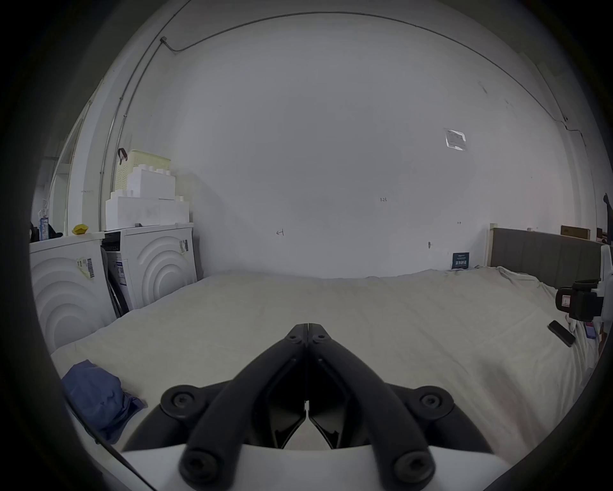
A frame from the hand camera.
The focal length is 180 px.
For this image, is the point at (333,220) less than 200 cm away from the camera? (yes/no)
yes
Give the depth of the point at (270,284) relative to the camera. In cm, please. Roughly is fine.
92 cm
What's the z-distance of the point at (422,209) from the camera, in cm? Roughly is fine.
102 cm
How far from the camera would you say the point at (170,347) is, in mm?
348 mm
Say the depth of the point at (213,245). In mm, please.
1190 mm
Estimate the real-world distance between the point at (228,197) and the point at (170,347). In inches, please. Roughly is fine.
40 in
